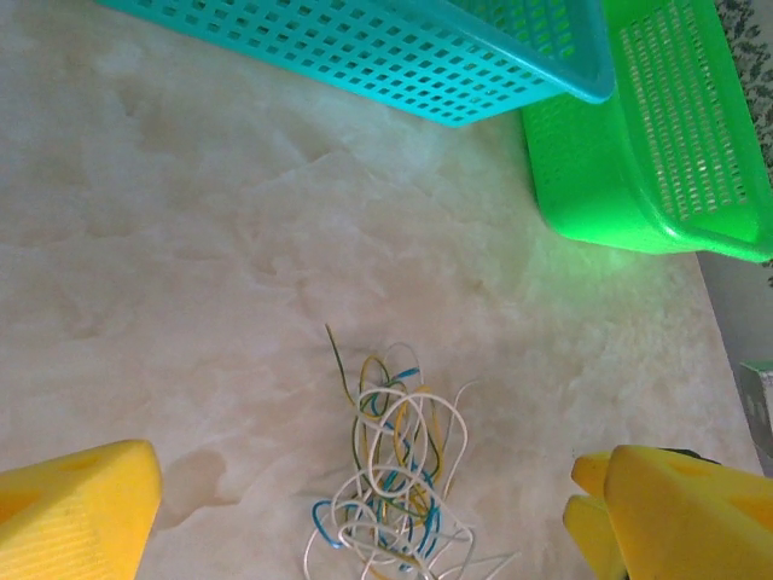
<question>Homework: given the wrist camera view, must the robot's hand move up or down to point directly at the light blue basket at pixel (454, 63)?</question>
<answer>up</answer>
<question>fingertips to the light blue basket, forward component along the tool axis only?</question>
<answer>222 mm</answer>
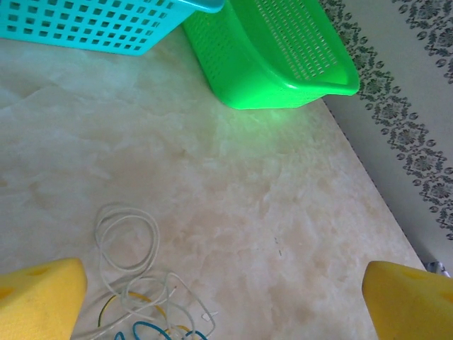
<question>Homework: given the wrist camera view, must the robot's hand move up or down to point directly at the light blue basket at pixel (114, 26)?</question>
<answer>up</answer>
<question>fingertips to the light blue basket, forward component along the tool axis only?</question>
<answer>208 mm</answer>
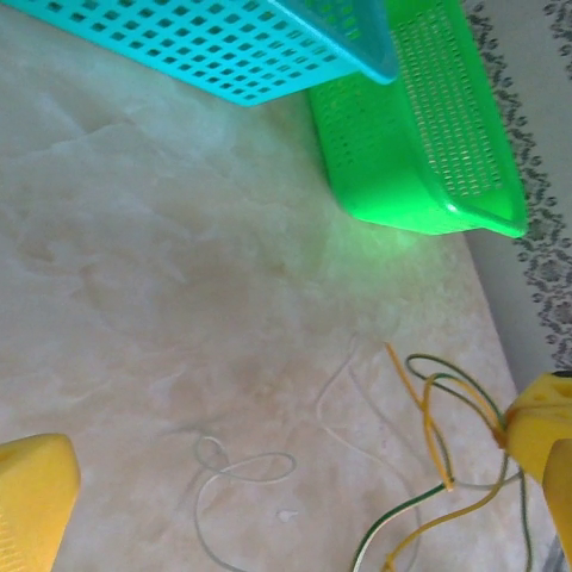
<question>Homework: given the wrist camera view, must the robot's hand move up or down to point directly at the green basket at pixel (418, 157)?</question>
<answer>up</answer>
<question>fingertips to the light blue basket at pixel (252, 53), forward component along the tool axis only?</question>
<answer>228 mm</answer>
